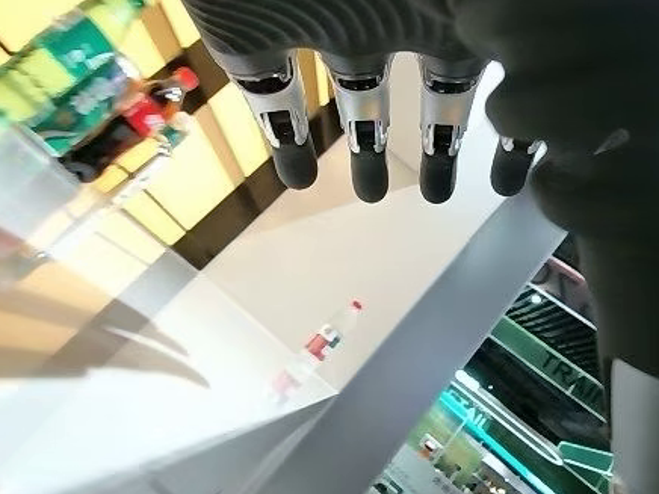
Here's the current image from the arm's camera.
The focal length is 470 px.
> Which is nearer to us in this shot, the point at <38, 352> or the point at <306, 121>?
The point at <306, 121>
> What's the camera's distance to the point at <440, 12>?
6.8 centimeters
> Work out how far the point at <626, 194> is from the camera's viewpoint.
5.6 centimeters
